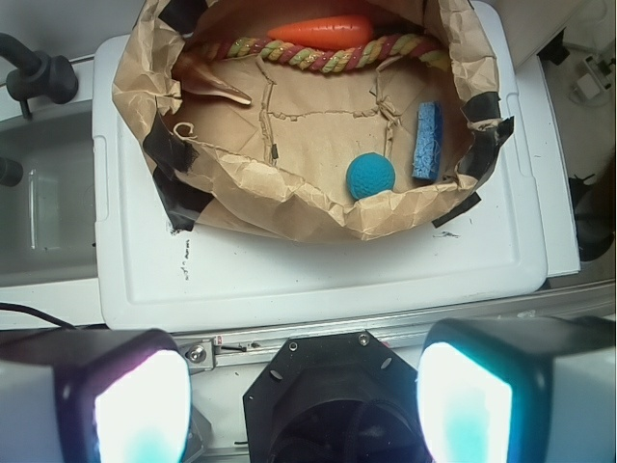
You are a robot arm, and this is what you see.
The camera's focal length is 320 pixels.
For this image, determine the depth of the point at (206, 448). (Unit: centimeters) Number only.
27.0
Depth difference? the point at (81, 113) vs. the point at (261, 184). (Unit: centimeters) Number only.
11.3
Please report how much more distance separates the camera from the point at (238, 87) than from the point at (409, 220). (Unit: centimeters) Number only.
10.6
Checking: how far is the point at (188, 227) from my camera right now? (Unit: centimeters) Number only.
28.8
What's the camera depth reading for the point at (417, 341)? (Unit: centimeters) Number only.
27.8
